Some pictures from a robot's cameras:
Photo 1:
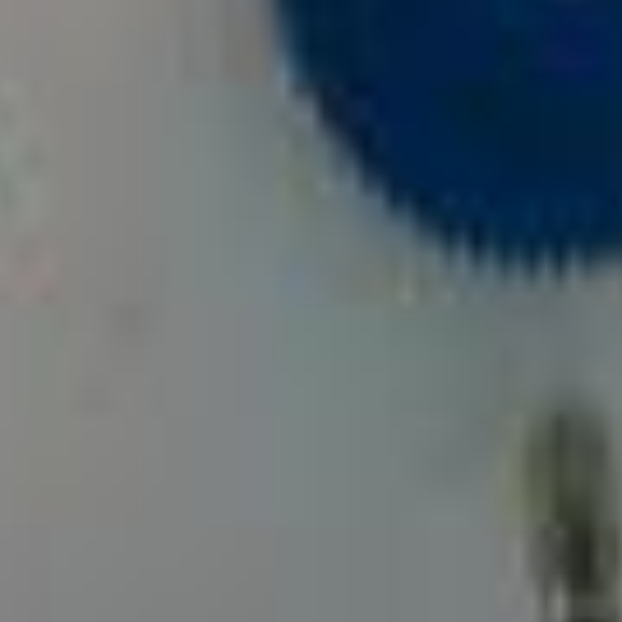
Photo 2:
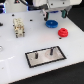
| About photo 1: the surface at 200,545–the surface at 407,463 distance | 0.085m. |
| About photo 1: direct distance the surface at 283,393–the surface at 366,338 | 0.035m. |
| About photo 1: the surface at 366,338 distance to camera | 0.327m. |
